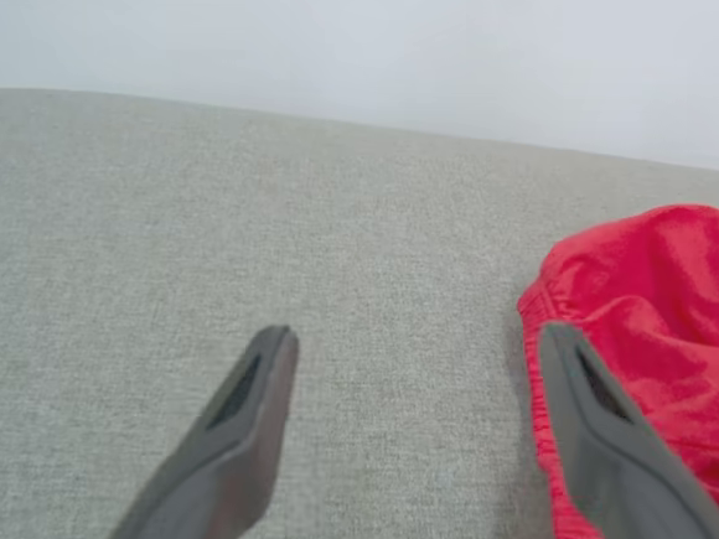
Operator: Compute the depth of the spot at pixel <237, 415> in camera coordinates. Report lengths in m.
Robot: 0.086
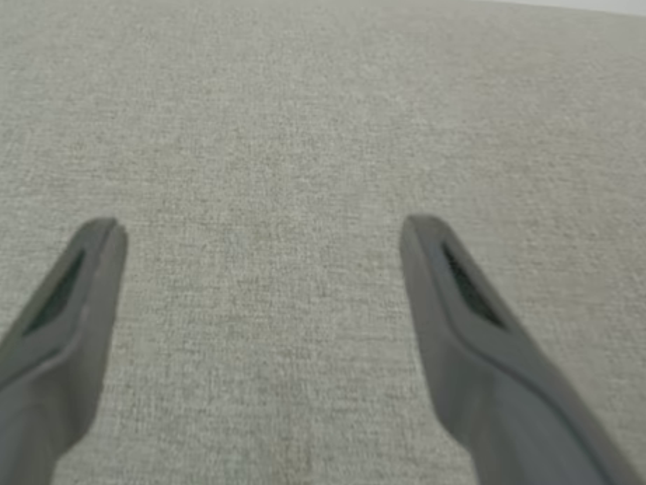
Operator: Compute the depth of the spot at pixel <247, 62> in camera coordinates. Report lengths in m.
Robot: 0.313
